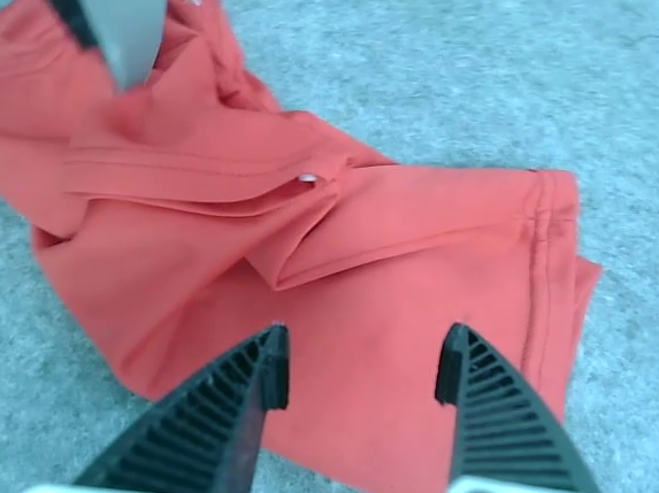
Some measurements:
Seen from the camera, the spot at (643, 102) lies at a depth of 28 centimeters.
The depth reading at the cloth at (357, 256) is 21 centimeters.
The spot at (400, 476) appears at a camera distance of 19 centimeters.
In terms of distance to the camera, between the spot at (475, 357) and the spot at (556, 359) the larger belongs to the spot at (556, 359).
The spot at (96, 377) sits 21 centimeters from the camera.
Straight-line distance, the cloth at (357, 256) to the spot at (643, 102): 19 centimeters.
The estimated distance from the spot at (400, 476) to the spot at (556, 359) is 8 centimeters.
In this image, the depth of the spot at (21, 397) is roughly 21 centimeters.
